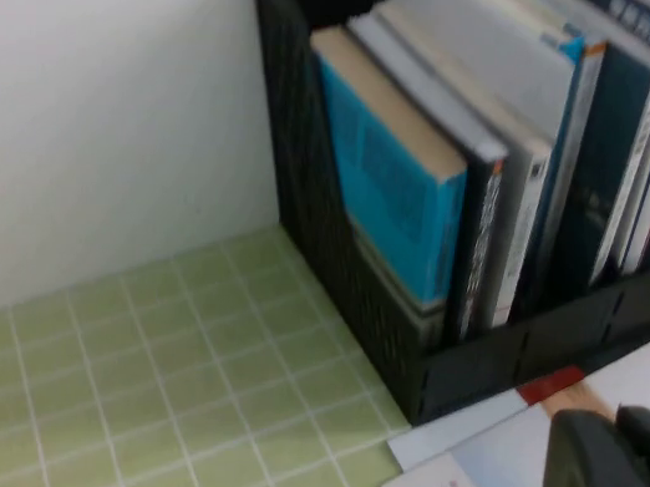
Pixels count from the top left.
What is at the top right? It is a row of books standing in a black holder.
How far is point (224,405) from me, looking through this camera (meters)? 0.576 m
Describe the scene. Several books stand upright in a black holder on a green surface with a pale grid of lines. A plain whitish wall is behind it, and some flat white and red items lie in front. Part of a dark object shows at the lower right edge.
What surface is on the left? A green tiled surface.
Does point (519,297) lie beyond 0.81 m of the camera? no
Depth of the book holder at (516,353) from the viewer (meters)? 0.535 m
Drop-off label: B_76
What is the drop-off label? B_76
